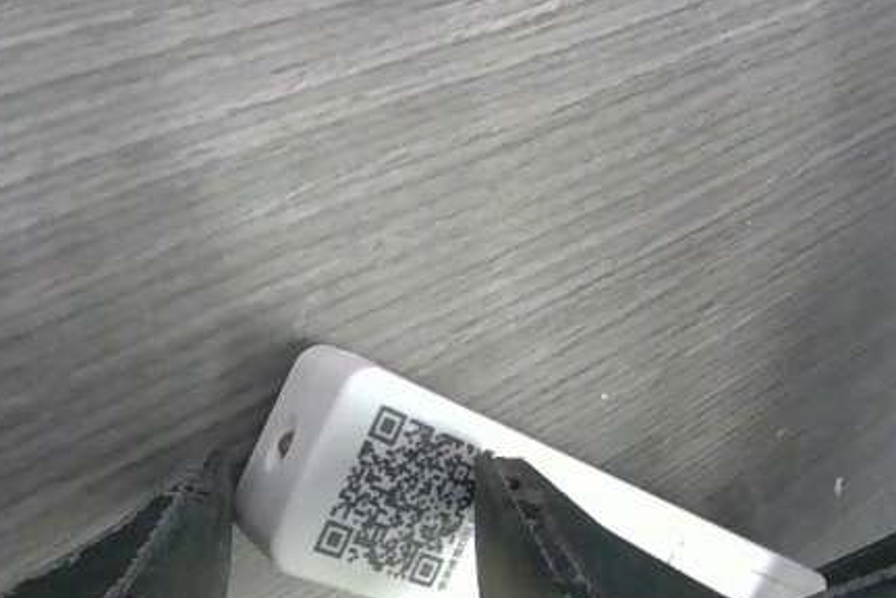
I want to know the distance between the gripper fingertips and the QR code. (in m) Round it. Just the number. 0.01
